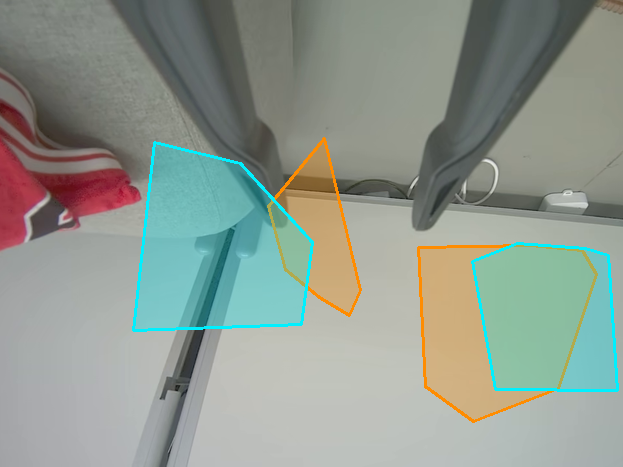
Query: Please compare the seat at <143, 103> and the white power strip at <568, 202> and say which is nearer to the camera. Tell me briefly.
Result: The seat is in front.
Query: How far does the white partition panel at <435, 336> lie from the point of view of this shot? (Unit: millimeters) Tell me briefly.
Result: Close to 549mm.
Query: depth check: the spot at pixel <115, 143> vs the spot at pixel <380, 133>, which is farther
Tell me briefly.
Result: Farther: the spot at pixel <380, 133>
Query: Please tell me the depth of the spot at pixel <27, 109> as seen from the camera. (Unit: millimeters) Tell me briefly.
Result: 196mm, roughly.
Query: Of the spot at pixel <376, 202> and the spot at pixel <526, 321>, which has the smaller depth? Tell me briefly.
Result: The spot at pixel <526, 321> is closer to the camera.
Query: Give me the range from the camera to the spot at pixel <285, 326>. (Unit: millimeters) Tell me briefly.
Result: 577mm or so.
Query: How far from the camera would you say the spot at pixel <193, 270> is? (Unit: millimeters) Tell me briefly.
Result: The camera is 648mm from the spot at pixel <193, 270>.
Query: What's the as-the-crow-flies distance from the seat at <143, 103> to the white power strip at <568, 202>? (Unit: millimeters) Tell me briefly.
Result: Somewhere around 854mm.
